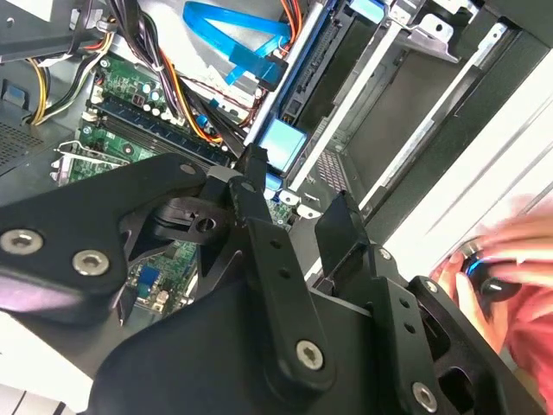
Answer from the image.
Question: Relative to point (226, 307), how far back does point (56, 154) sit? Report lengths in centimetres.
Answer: about 26.6 cm

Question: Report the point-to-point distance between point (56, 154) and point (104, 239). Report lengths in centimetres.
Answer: about 33.2 cm

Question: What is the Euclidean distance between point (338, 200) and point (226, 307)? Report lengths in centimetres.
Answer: about 9.0 cm

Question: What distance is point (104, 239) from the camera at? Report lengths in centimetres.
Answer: about 7.1 cm

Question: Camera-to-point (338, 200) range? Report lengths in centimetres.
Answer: about 15.3 cm

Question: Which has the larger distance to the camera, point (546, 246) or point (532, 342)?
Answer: point (532, 342)

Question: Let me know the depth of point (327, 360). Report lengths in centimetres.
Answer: about 6.5 cm

